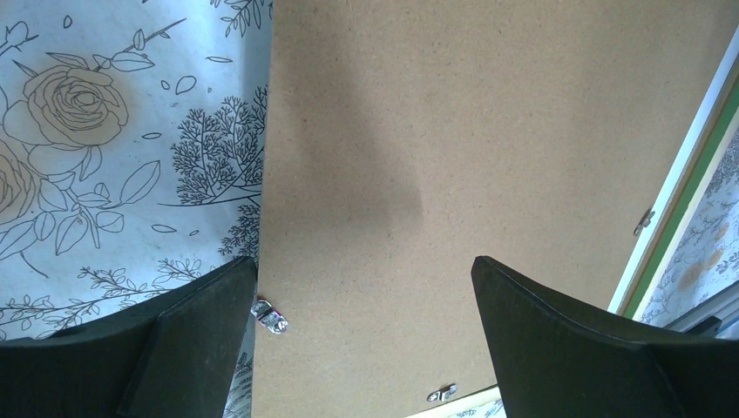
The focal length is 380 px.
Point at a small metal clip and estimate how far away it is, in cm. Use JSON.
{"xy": [444, 392], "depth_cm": 24.9}
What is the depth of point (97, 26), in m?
0.116
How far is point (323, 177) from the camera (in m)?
0.146
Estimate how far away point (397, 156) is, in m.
0.156
